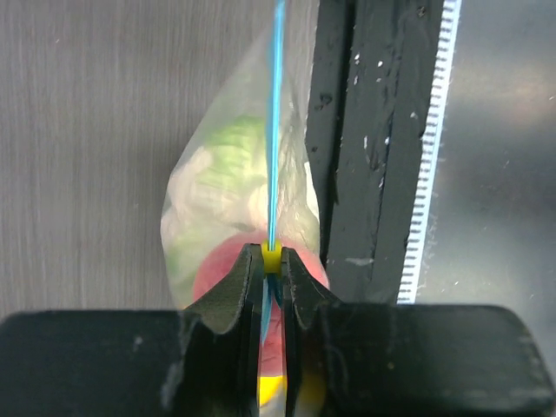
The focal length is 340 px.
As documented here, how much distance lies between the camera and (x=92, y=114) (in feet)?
1.088

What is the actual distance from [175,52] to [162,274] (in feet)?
0.757

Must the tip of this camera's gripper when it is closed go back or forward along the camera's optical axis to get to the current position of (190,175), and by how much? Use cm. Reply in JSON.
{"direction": "forward", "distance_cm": 6.6}

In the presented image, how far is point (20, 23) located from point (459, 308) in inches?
16.35

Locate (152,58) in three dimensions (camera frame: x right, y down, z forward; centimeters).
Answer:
(-12.5, -15.0, 33.5)

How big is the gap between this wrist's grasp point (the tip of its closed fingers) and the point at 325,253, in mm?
265

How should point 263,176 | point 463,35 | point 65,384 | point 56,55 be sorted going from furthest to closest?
point 463,35, point 56,55, point 263,176, point 65,384

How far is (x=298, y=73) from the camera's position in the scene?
367mm

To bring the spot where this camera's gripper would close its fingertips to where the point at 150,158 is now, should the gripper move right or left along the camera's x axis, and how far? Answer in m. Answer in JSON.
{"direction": "left", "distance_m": 0.128}

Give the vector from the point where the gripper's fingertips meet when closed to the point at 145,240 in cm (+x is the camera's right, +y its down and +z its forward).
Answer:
(-13.8, 1.3, 21.0)

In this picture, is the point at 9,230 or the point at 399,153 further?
the point at 399,153

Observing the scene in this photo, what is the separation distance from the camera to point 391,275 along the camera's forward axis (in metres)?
0.424

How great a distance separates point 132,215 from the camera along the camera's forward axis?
0.353 meters

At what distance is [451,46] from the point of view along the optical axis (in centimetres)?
39.7

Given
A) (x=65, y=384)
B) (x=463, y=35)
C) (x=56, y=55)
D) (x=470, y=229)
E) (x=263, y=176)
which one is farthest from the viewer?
(x=470, y=229)

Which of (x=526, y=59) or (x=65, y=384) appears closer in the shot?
(x=65, y=384)

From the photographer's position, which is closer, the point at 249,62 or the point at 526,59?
the point at 249,62

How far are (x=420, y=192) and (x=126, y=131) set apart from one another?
0.340 meters

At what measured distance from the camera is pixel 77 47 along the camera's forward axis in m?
0.320

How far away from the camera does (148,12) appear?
1.078 ft

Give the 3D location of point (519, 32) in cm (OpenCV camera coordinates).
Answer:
(29.5, -21.8, 41.3)

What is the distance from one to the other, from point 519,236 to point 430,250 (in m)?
0.137

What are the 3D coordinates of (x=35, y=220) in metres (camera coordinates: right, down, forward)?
(-0.242, 0.010, 0.335)

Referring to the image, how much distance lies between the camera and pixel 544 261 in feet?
1.550

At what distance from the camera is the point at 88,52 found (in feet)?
1.059

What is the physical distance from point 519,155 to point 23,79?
1.859 feet

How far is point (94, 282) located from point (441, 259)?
1.349ft
